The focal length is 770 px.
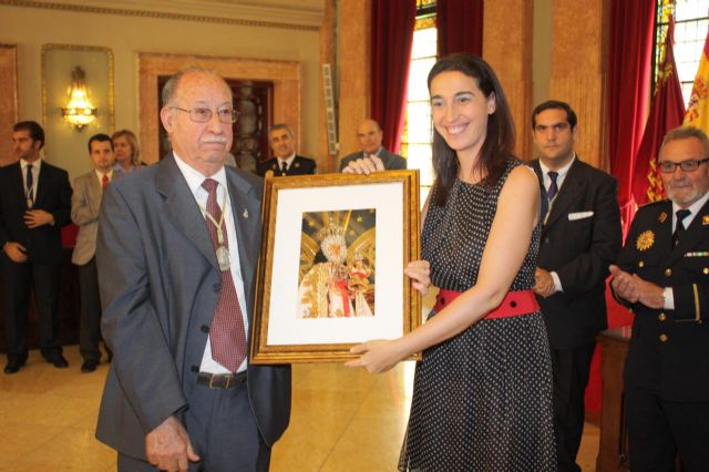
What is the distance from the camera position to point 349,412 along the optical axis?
5055mm

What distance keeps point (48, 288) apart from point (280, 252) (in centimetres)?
481

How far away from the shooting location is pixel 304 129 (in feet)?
38.7

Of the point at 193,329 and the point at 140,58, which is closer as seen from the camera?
the point at 193,329

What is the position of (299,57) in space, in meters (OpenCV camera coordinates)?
(-0.83, -2.72, 11.76)

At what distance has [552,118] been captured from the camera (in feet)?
12.4

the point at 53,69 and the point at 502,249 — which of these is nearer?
the point at 502,249

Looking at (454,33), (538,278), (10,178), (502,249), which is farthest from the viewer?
(454,33)

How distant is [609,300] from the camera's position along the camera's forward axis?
5.85m

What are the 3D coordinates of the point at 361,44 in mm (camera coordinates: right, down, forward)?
(100, -2651, 10719)

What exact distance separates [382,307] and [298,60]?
10.1 m

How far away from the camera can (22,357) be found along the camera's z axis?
6.29m

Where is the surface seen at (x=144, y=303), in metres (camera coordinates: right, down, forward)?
(-0.55, 0.18, 2.02)

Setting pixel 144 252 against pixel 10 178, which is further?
pixel 10 178

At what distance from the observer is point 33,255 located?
621cm

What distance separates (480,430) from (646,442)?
1.20 metres

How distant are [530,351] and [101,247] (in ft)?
3.93

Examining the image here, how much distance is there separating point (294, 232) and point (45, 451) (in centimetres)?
305

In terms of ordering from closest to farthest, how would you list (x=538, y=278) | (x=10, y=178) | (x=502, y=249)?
(x=502, y=249) → (x=538, y=278) → (x=10, y=178)

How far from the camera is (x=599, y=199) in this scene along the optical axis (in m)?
3.62

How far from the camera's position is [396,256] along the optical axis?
210 cm

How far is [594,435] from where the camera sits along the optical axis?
4559 millimetres

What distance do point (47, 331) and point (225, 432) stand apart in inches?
189
